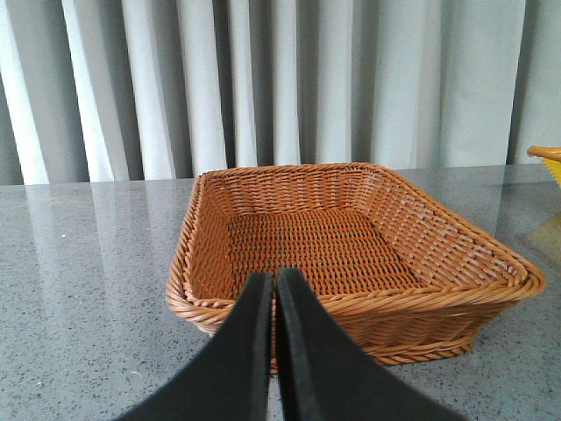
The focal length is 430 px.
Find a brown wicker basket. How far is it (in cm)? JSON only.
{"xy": [350, 303], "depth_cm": 24.4}
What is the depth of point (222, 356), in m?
0.074
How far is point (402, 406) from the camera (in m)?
0.060
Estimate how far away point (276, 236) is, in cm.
47.8
